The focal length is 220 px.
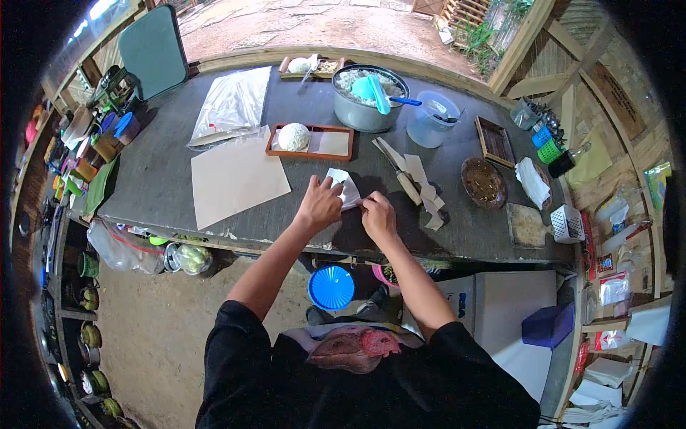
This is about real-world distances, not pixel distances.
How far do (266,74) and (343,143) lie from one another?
0.510 metres

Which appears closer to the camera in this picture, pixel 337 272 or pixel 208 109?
pixel 208 109

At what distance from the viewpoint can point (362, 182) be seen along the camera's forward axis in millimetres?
590

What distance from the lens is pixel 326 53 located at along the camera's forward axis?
2.526 ft

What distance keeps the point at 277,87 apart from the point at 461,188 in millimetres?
761

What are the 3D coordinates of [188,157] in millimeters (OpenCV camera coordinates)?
(-537, -227, 582)

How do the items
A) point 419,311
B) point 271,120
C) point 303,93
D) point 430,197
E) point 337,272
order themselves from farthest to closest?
point 337,272 → point 303,93 → point 271,120 → point 430,197 → point 419,311

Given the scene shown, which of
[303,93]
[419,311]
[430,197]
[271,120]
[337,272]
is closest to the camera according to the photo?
[419,311]

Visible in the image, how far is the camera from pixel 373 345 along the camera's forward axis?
0.346m

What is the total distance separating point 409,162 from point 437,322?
17.67 inches

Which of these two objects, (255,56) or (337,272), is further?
(337,272)

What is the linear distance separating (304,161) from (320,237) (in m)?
0.229

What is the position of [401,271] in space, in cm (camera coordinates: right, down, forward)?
(11.6, 9.8, 44.8)

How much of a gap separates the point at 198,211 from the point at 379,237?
506 mm

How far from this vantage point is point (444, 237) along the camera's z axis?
565 millimetres

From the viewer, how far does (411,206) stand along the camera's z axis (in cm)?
57.9

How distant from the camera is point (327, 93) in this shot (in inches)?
27.89

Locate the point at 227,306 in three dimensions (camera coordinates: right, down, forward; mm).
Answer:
(-191, 132, 300)

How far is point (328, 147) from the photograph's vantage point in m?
0.611

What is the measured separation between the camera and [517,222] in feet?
1.969

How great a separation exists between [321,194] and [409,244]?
10.26 inches

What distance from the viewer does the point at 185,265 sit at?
3.656 ft

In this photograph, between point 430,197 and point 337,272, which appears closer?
point 430,197
